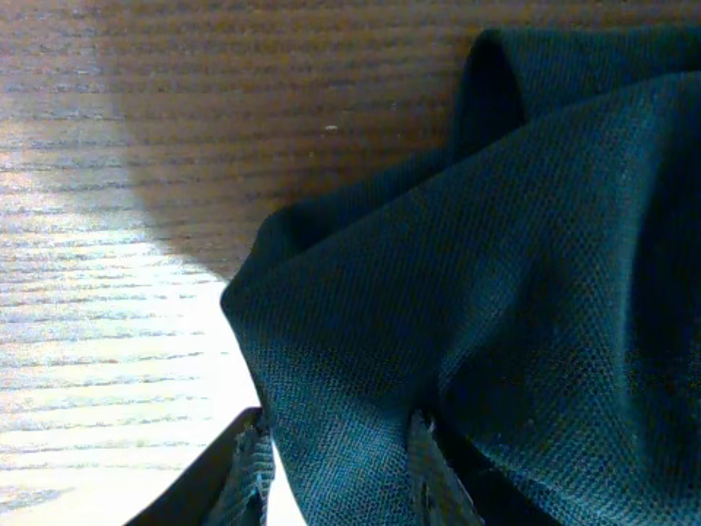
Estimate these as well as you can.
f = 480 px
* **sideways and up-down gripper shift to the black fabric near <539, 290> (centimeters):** right: 3.4, up: 3.4
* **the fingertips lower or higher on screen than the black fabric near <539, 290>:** lower
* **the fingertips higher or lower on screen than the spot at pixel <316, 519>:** higher
